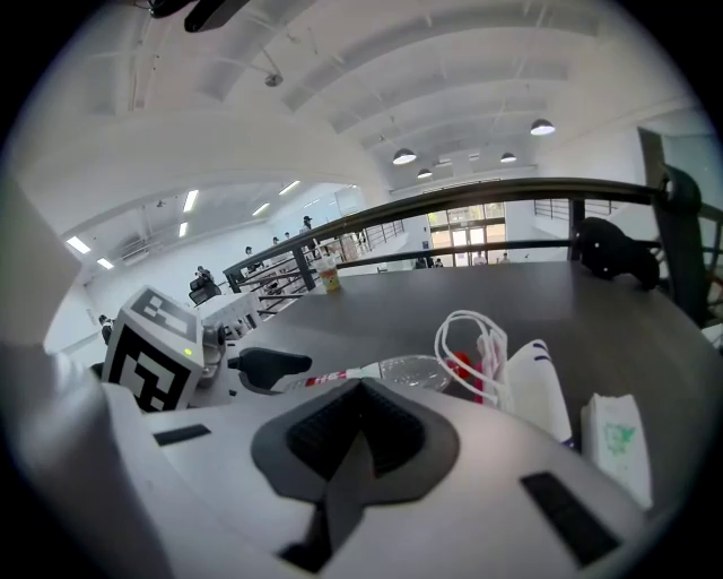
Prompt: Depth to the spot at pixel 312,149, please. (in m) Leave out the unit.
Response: 3.03

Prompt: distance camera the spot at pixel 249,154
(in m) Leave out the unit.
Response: 1.94

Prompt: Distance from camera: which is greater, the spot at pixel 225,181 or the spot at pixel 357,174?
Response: spot at pixel 357,174

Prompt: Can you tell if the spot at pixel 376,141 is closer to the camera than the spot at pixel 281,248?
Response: nope

